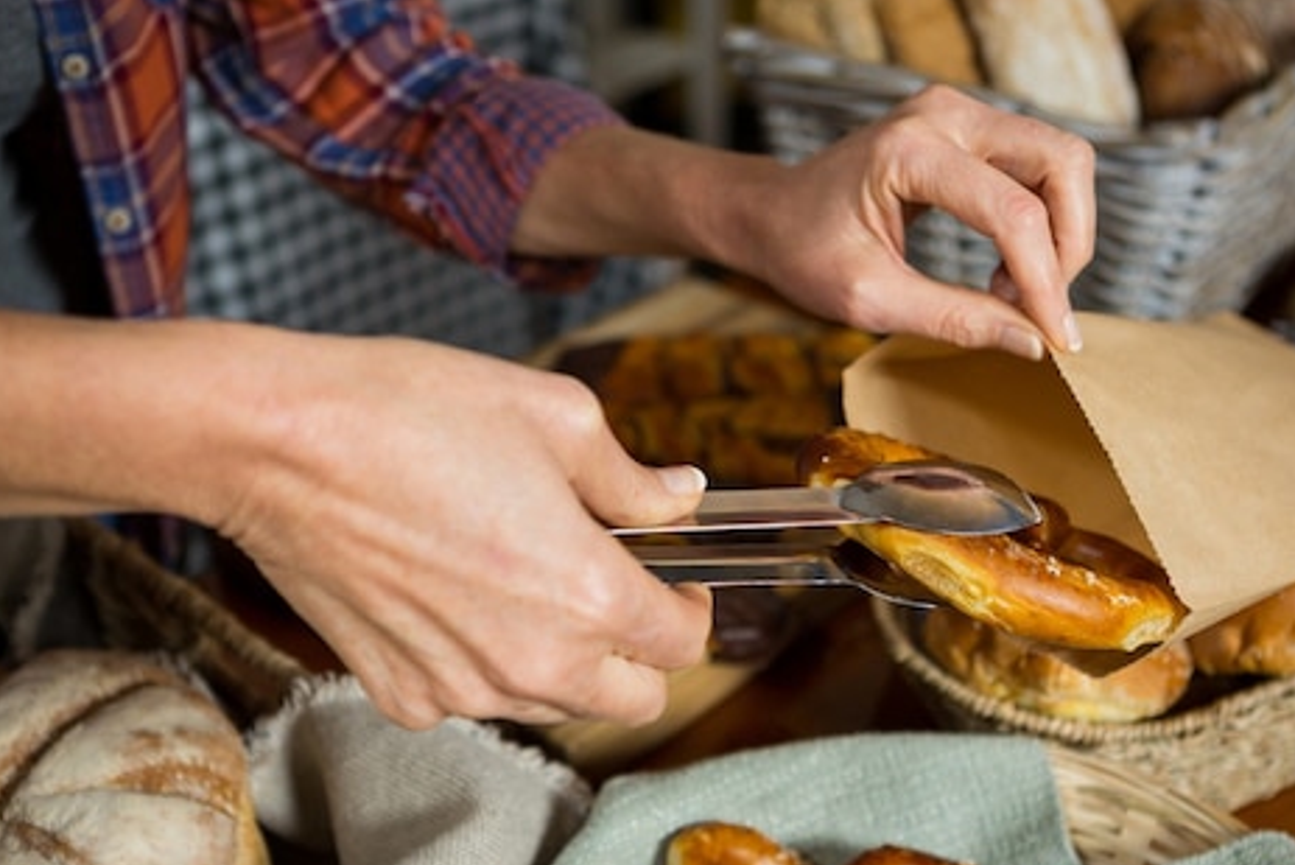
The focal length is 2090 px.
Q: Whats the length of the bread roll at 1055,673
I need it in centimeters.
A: That's around 9.5 cm.
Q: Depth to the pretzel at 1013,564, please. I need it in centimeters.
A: It's about 66.6 cm away.
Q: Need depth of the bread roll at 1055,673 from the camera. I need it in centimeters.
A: That's 75.8 cm.
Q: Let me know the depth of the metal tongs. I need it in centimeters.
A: It's 63.9 cm away.
